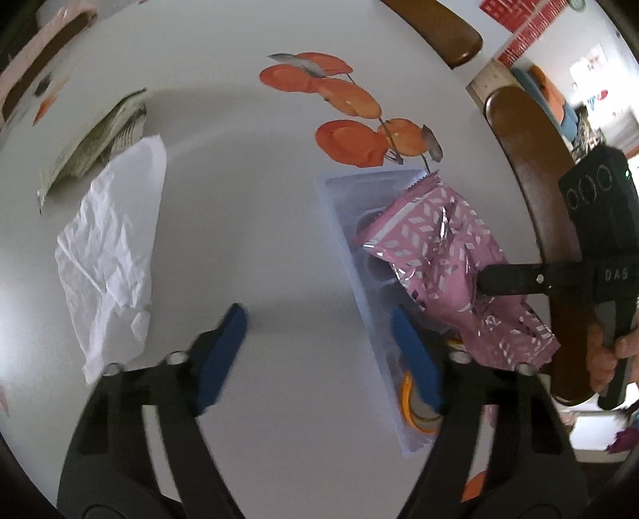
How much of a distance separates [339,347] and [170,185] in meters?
0.138

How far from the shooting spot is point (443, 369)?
2.67 inches

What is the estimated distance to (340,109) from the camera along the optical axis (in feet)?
0.591

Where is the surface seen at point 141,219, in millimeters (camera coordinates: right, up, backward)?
(-93, 16, -104)

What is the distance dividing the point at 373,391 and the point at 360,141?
0.173 m

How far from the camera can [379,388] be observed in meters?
0.126

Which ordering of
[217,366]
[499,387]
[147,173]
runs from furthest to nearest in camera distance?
1. [147,173]
2. [217,366]
3. [499,387]

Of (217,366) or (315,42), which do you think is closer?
(217,366)

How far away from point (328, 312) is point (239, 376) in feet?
0.195

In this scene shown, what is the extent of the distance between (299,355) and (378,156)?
0.484 feet

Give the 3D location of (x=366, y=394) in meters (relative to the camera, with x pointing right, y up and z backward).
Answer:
(0.026, -0.083, -0.123)

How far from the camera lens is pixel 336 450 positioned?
0.109 metres

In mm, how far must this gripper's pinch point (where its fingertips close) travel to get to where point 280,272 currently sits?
32

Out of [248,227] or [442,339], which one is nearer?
[442,339]

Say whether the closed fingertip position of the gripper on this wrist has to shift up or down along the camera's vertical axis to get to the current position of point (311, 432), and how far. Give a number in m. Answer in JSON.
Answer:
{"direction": "down", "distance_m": 0.066}

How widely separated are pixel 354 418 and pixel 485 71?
3.023 metres

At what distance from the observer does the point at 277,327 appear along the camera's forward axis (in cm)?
12.3

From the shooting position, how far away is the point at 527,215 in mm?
225

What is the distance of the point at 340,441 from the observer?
0.111 metres

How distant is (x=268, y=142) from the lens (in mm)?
153

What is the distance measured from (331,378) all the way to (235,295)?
68 millimetres

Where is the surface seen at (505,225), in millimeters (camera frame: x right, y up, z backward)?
(188, 25, -201)

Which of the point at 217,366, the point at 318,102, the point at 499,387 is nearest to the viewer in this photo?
the point at 499,387

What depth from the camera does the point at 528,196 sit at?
0.826ft

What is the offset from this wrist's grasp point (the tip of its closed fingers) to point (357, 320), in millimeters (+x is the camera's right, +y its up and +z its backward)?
(21, -5, -4)

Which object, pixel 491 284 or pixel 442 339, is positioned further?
pixel 491 284

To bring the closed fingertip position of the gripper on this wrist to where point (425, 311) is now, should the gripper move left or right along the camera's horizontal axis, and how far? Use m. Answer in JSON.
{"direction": "right", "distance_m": 0.055}
